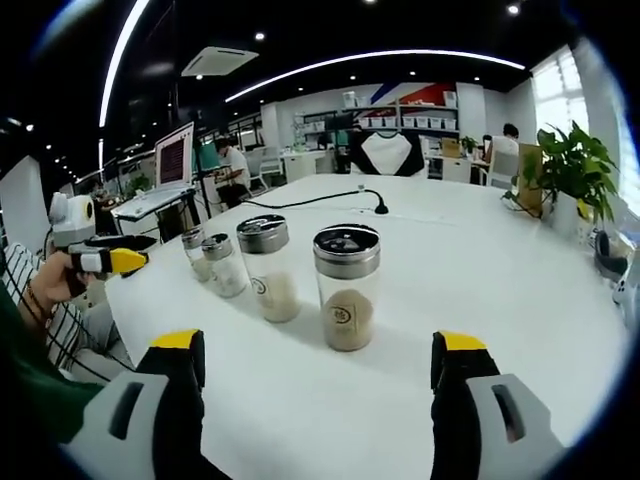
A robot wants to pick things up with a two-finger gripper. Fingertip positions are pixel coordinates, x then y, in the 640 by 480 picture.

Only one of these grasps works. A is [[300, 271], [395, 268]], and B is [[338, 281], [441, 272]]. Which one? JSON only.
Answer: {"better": "A", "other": "finger_hits_object"}

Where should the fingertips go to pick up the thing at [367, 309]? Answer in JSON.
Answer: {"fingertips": [[304, 269], [390, 266]]}

